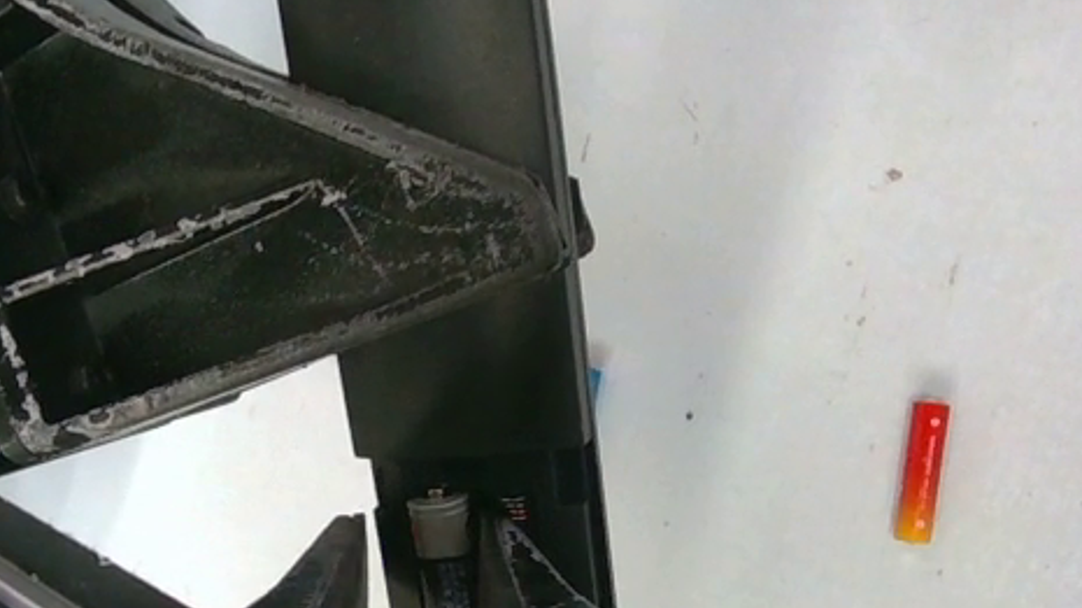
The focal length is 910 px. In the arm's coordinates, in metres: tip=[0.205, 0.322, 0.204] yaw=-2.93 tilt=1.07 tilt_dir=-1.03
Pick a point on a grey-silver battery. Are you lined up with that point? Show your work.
Grey-silver battery: at (436, 515)
Spot straight below the gripper: (421, 537)
Error right in the picture: about 0.004 m
Error up in the picture: about 0.003 m
Picture right, in the arm's axes = (cos(yaw), sin(yaw)) = (cos(-2.93), sin(-2.93)) = (-0.978, -0.210)
Picture up, in the arm's axes = (-sin(yaw), cos(yaw)) = (0.210, -0.978)
Move = error right * picture right + error up * picture up = 0.004 * (-0.978, -0.210) + 0.003 * (0.210, -0.978) = (-0.003, -0.004) m
New position = tip + move = (0.205, 0.322) + (-0.003, -0.004) = (0.202, 0.318) m
Distance to move = sqrt((-0.003)^2 + (-0.004)^2) = 0.005 m
Lined up (within 0.02 m)? 0.005 < 0.02, so yes
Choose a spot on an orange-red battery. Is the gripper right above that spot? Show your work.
Orange-red battery: at (927, 415)
Spot straight below the gripper: (421, 537)
Error right in the picture: about 0.069 m
Error up in the picture: about 0.033 m
Picture right, in the arm's axes = (cos(yaw), sin(yaw)) = (cos(-2.93), sin(-2.93)) = (-0.978, -0.210)
Picture up, in the arm's axes = (-sin(yaw), cos(yaw)) = (0.210, -0.978)
Move = error right * picture right + error up * picture up = 0.069 * (-0.978, -0.210) + 0.033 * (0.210, -0.978) = (-0.061, -0.047) m
New position = tip + move = (0.205, 0.322) + (-0.061, -0.047) = (0.144, 0.275) m
Distance to move = sqrt((-0.061)^2 + (-0.047)^2) = 0.077 m
Lined up (within 0.02 m)? 0.077 >= 0.02, so no
